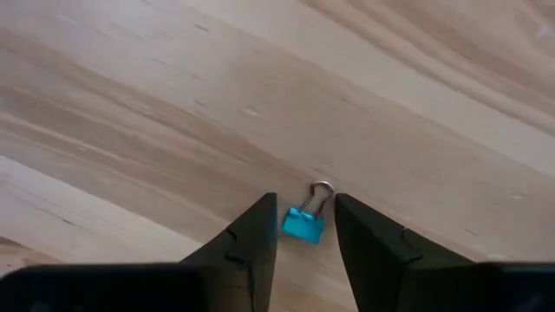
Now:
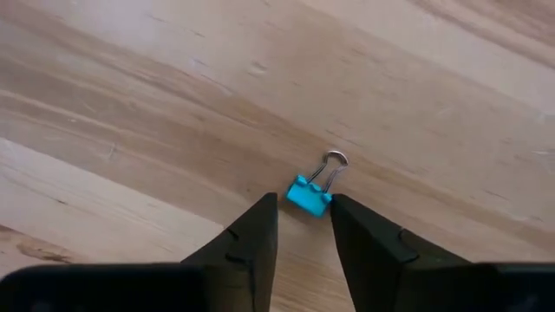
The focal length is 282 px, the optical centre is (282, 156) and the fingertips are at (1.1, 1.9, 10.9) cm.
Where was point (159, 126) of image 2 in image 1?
[160, 157]
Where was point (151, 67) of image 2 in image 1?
[153, 104]
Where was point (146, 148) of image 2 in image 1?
[146, 176]
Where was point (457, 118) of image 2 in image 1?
[434, 162]
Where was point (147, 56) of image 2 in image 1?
[150, 95]
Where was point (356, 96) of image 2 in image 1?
[341, 139]
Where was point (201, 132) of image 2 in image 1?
[198, 164]
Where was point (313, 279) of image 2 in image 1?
[304, 304]
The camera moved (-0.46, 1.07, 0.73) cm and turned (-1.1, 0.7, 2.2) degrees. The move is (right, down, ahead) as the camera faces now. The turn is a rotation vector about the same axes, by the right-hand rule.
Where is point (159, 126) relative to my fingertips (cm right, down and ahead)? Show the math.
Same point in image 1: (160, 157)
Lens distortion: small
Corrected for the turn = (160, 157) rotated by (1.1, -0.7, -2.2) degrees = (156, 156)
Disparity in y = 156 - 126 = 30 px
Pixels from centre = 156 - 156 = 0 px
Depth = (focal length · move down - pixels from centre · move ahead) / disparity = (282 · 1.07 - 0 · 0.73) / 30 = (301.74 - 0) / 30 = 301.74 / 30 = 10.1 cm
Right of the camera = (x - centre x) · depth / focal length = (159 - 282) · 10.1 / 282 = -4.4 cm
Down from the camera = (y - centre y) · depth / focal length = (126 - 156) · 10.1 / 282 = -1.1 cm
Offset = (right, down, depth) - fingertips = (-4.4, -1.1, 10.1) - (1.1, 1.9, 10.9) = (-5.5, -3.0, -0.8) cm
Would closing now pinch that exact spot? no
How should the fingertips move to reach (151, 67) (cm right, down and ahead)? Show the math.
Same point in image 1: (153, 104)
Lens distortion: small
Corrected for the turn = (153, 104) rotated by (1.1, -0.7, -2.2) degrees = (146, 103)
Disparity in y = 103 - 67 = 36 px
Pixels from centre = 103 - 156 = -53 px
Depth = (focal length · move down - pixels from centre · move ahead) / disparity = (282 · 1.07 - (-53) · 0.73) / 36 = (301.74 - (-38.69)) / 36 = 340.43 / 36 = 9.5 cm
Right of the camera = (x - centre x) · depth / focal length = (151 - 282) · 9.5 / 282 = -4.4 cm
Down from the camera = (y - centre y) · depth / focal length = (67 - 156) · 9.5 / 282 = -3.0 cm
Offset = (right, down, depth) - fingertips = (-4.4, -3.0, 9.5) - (1.1, 1.9, 10.9) = (-5.5, -4.9, -1.4) cm
Would closing now pinch that exact spot? no
